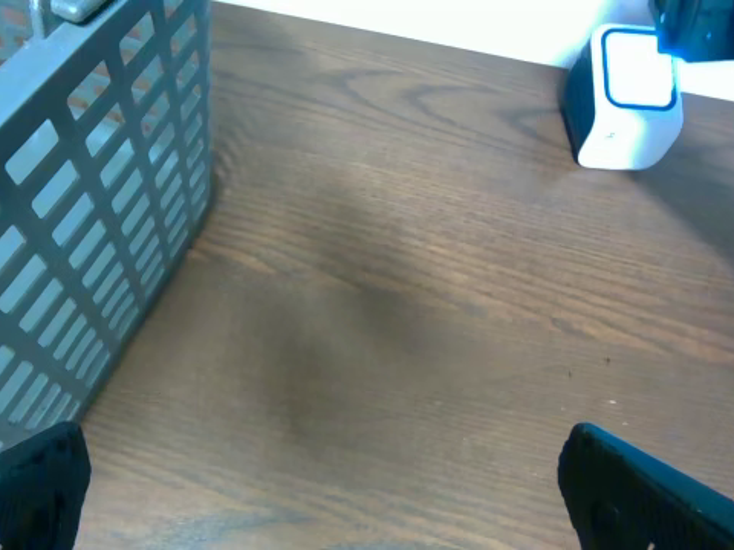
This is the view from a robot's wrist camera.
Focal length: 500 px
How far away along the pointing direction is the basket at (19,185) from the gripper fingertips? -> 4.3in.
Before grasping, in my camera's picture, do I need to go up or down to point straight at the basket? -> Up.
how far left-right is the basket relative to the hand -> 4.4in left.
